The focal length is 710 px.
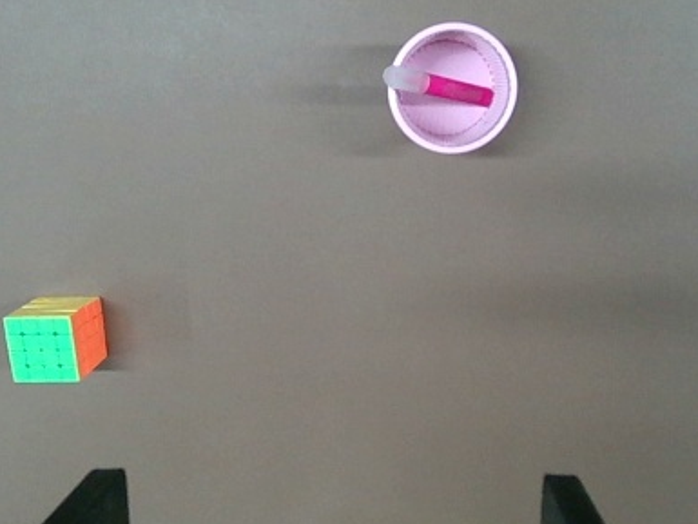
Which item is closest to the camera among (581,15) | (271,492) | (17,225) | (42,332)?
(581,15)

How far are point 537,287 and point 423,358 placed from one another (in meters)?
0.121

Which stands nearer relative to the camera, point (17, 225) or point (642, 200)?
point (642, 200)

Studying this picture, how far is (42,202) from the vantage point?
2.083 ft

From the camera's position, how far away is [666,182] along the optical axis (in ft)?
1.913

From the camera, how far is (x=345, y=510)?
686 millimetres

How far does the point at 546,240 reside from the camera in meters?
0.604

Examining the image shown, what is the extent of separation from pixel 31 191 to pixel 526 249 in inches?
17.34

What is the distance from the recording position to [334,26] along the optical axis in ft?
1.891

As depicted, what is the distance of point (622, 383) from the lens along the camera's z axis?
24.80 inches

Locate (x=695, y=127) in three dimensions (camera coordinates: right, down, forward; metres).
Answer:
(0.289, -0.112, 0.570)

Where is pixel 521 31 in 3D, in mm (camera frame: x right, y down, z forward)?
(141, -188, 564)

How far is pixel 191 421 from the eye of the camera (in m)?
0.677

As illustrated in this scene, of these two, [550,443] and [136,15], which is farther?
[550,443]

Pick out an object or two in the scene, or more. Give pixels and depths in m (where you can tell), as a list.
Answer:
- cup (410, 120)
- marker (459, 91): 0.527 m

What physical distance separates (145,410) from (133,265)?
14.3 cm

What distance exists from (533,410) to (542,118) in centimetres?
26.5

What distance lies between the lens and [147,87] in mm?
602
